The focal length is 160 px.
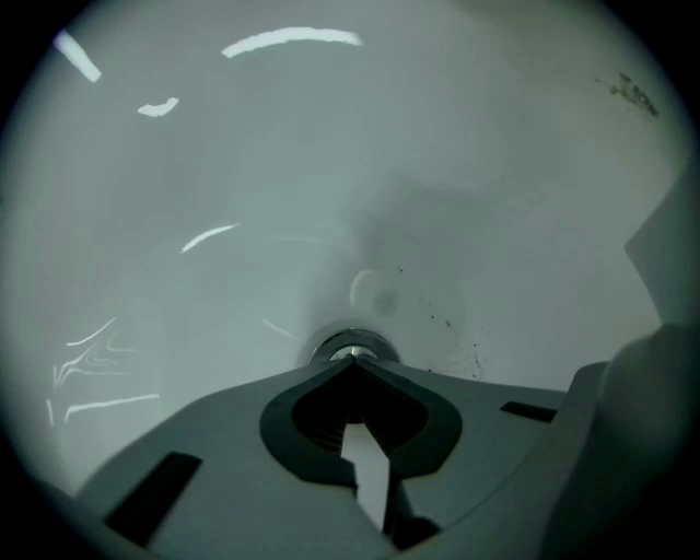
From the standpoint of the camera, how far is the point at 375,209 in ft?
0.680

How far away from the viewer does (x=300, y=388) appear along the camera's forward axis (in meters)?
0.071

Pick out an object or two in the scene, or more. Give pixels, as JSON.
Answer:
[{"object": "bathtub", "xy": [219, 164]}, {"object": "drain stopper", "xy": [352, 349]}]

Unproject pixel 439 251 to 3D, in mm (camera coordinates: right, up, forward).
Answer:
(119, 40, 208)

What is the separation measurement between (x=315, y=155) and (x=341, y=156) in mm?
38

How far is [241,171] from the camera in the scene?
0.191 metres

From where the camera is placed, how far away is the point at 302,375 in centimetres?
8.2

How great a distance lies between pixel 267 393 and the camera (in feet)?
0.216

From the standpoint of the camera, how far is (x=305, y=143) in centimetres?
19.8

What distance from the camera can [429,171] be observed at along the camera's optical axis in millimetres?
214

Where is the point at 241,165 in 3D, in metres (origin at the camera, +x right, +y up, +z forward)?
(-0.165, 0.172, 0.190)

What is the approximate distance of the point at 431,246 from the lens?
0.680 ft
